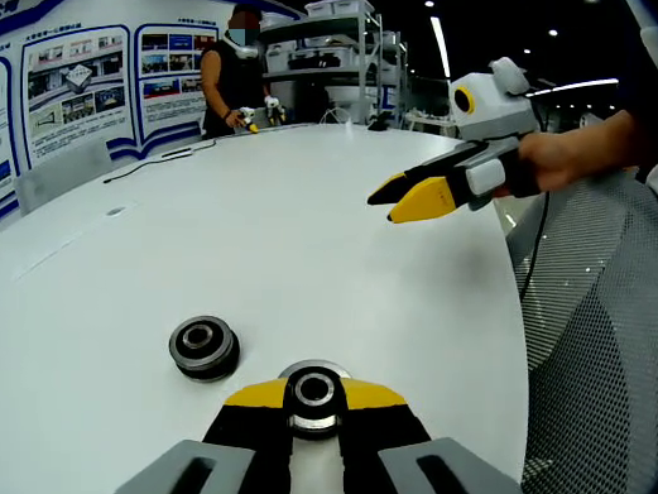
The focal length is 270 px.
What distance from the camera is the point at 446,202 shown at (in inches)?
7.26

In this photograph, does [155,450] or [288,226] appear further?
[288,226]

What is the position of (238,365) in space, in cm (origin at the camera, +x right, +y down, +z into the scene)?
(-5.5, 7.3, 14.6)

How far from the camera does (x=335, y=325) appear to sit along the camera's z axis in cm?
17.9

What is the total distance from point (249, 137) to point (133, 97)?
147.1 cm

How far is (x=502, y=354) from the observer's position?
0.15 metres

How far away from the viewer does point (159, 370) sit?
0.13 m

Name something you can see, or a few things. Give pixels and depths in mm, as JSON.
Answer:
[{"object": "person", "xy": [238, 66], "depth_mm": 1249}, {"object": "wheel", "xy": [203, 345], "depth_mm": 133}]

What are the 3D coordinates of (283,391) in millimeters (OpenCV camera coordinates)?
(-18, 58, 95)

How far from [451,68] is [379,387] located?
7.28 meters

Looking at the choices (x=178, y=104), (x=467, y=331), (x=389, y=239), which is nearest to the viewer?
(x=467, y=331)

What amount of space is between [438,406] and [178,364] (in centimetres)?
15.0

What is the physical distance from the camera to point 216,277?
222 millimetres

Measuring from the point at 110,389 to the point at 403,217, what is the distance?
24.0cm

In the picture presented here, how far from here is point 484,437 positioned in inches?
3.94

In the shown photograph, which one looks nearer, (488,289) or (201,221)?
(488,289)

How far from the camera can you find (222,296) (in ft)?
0.66

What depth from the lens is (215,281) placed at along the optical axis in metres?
0.22
